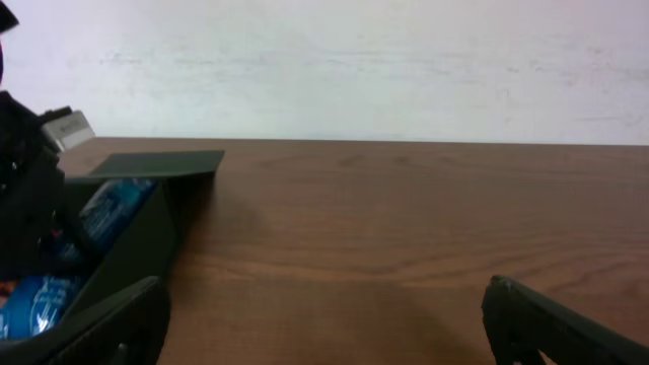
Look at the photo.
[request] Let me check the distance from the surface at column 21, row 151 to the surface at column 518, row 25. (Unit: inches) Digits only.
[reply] 24.9
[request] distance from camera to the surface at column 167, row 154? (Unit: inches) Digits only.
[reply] 22.5
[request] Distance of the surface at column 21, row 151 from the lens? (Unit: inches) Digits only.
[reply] 8.3
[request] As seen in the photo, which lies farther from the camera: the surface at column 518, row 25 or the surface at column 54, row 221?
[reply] surface at column 518, row 25
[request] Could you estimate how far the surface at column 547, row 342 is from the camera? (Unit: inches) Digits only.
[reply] 2.6
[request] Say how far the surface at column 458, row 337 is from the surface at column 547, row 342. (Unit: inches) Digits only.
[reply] 9.0
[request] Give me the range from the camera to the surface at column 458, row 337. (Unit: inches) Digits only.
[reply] 10.5
